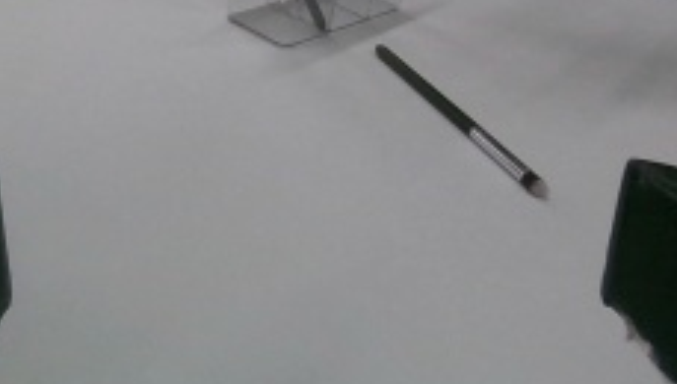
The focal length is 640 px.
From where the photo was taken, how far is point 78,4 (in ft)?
1.342

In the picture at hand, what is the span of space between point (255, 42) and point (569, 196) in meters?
0.203

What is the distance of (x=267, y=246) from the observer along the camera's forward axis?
0.849 ft

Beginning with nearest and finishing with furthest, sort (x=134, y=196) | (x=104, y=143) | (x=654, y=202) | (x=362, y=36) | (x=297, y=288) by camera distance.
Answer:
(x=654, y=202)
(x=297, y=288)
(x=134, y=196)
(x=104, y=143)
(x=362, y=36)

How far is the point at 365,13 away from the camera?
1.474 ft

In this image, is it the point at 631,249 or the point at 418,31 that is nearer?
the point at 631,249

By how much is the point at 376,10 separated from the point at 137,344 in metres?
0.322

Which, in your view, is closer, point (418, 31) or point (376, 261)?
point (376, 261)

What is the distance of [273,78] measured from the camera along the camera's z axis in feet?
1.216

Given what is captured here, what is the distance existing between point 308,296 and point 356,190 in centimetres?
7.2

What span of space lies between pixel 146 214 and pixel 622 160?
248 mm

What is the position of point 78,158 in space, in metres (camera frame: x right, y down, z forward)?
(-0.119, -0.015, 0.280)

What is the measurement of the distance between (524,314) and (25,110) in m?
0.245

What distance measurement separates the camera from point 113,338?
0.688 ft

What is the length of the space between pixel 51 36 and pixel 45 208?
16.3 cm

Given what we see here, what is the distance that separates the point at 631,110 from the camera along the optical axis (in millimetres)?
406

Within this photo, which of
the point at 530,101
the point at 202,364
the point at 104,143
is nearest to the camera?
the point at 202,364

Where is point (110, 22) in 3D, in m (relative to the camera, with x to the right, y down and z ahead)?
(-0.148, -0.111, 0.396)

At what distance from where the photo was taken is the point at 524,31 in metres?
0.484

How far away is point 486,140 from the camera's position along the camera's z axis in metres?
0.344

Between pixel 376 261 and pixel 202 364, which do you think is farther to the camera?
pixel 376 261

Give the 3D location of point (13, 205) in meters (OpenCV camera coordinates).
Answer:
(-0.134, 0.006, 0.248)

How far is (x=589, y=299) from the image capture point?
27.0cm
